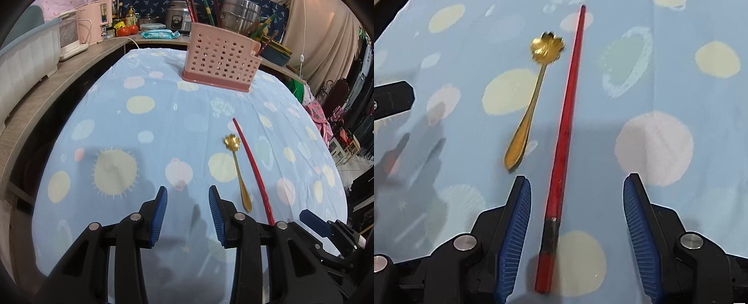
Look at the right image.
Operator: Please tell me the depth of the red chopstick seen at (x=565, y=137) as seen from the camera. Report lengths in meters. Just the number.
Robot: 0.19
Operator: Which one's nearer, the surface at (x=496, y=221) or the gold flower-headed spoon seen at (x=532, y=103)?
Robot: surface at (x=496, y=221)
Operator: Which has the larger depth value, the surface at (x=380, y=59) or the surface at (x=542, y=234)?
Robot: surface at (x=380, y=59)
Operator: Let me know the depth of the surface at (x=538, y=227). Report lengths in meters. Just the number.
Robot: 0.16
